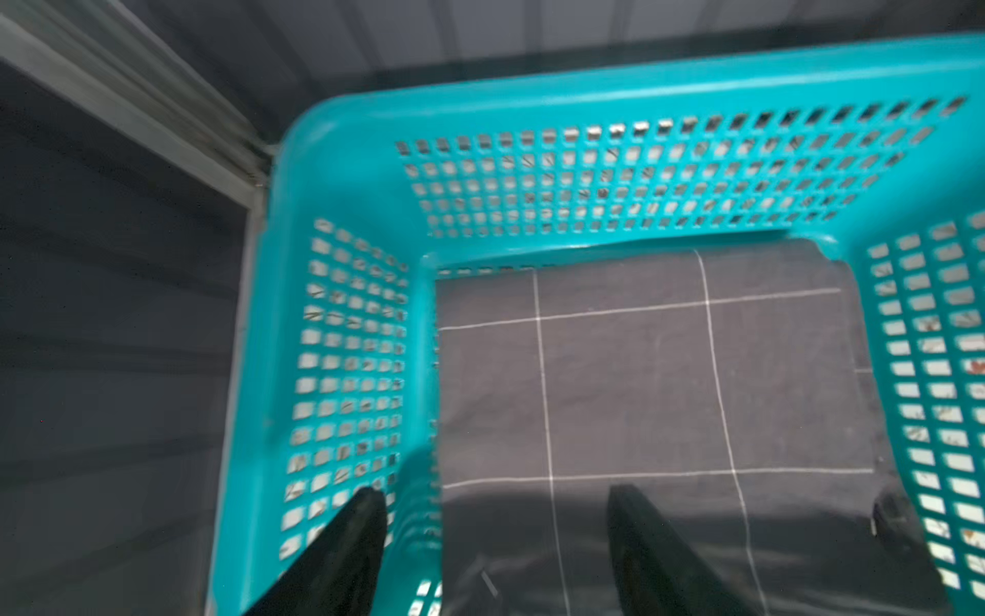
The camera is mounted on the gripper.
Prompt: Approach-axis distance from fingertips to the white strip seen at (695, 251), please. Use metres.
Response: I'd say 0.143 m.

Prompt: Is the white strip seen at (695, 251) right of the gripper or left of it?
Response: Right, I think.

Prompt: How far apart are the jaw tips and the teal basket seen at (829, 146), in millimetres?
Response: 214 mm from the fingertips.

